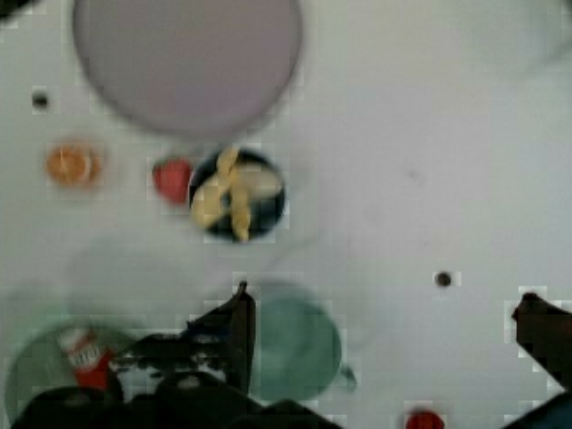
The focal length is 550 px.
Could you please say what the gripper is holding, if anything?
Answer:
The gripper doesn't appear to be holding anything.
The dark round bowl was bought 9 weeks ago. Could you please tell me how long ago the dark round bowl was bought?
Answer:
The dark round bowl was bought 9 weeks ago.
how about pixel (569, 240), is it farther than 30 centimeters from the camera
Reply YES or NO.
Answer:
YES
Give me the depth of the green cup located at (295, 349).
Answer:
About 60.1 centimeters
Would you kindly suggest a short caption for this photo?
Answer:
Dishes and fruit on a white table
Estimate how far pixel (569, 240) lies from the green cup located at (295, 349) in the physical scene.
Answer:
About 32.0 centimeters
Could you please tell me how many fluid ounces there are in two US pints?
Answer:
32 US fluid ounces
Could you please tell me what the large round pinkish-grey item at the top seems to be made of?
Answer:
Smooth plastic or ceramic, apparently
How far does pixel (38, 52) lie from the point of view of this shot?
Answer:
About 61.2 centimeters
